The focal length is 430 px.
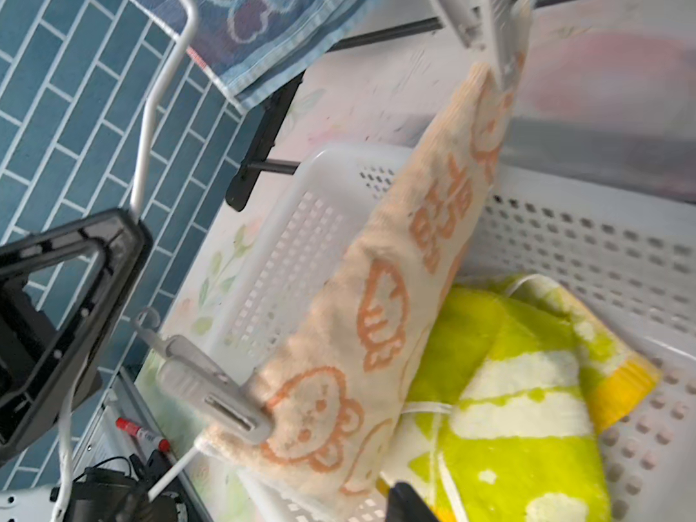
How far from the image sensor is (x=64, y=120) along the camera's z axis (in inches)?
21.51

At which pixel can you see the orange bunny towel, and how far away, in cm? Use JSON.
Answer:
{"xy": [401, 289], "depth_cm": 21.9}

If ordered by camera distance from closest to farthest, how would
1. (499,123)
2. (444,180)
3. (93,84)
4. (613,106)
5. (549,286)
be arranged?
(444,180)
(499,123)
(549,286)
(613,106)
(93,84)

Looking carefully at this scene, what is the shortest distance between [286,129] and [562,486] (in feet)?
1.700

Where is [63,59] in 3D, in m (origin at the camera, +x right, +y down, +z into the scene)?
(-0.390, -0.260, 0.527)

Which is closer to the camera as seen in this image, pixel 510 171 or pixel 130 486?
pixel 510 171

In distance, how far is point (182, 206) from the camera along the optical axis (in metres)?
0.707

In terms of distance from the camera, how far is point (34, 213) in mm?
549

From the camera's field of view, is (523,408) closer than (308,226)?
Yes

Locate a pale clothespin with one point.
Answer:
(478, 17)

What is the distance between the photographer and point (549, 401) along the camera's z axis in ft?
0.932

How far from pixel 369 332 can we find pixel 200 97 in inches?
23.86

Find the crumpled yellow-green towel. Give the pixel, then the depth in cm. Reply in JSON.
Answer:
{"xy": [524, 422], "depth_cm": 28.8}

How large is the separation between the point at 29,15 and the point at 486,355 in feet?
2.097

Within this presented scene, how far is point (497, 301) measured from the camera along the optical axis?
0.315 meters

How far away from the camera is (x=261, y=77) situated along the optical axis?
44.8cm

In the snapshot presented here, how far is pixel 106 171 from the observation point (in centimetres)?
60.4

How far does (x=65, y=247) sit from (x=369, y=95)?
19.35 inches

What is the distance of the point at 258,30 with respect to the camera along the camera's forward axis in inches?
16.03

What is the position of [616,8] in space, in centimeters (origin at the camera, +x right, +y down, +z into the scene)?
(21.5, -19.6, 41.2)
